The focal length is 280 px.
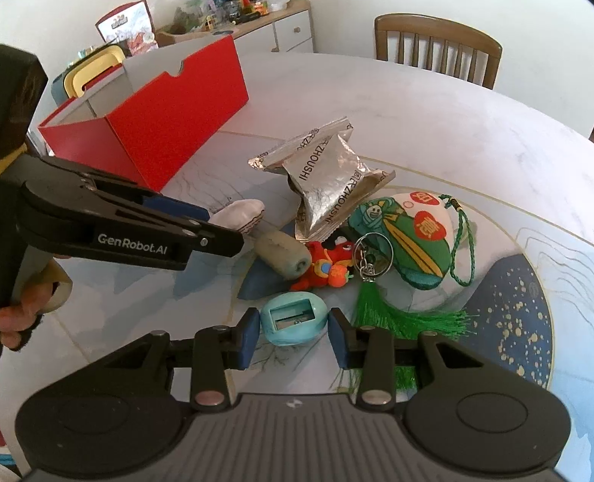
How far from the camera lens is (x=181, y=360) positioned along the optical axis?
0.270 ft

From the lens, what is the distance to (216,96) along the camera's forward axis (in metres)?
0.313

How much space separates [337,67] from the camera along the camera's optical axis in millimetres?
417

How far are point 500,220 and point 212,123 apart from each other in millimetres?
335

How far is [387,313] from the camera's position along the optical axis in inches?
6.85

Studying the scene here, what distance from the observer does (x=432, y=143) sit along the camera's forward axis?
0.894 ft

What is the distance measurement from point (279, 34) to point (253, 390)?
1006 millimetres

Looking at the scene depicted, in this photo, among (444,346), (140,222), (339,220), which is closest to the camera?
(444,346)

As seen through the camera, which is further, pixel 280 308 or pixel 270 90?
pixel 270 90

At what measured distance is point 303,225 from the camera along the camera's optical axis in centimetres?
21.0

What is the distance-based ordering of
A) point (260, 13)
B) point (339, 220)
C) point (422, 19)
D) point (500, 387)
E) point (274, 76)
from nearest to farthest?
1. point (500, 387)
2. point (339, 220)
3. point (274, 76)
4. point (422, 19)
5. point (260, 13)

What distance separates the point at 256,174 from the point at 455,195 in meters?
0.190

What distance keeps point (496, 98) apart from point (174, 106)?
0.468 metres

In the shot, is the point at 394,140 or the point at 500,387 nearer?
the point at 500,387

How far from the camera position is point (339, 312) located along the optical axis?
0.412 ft

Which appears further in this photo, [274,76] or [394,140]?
[274,76]

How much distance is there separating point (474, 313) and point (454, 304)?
0.057 feet

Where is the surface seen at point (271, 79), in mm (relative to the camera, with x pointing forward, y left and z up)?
(416, 41, 267)

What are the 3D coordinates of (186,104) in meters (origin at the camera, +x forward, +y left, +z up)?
(0.274, 0.122, 0.152)

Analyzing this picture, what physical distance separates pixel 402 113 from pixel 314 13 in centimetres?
97.0

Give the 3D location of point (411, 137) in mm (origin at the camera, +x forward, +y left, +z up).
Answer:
(282, -127, 115)

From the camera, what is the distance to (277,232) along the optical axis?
19.2 cm

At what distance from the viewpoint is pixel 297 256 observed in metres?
0.173
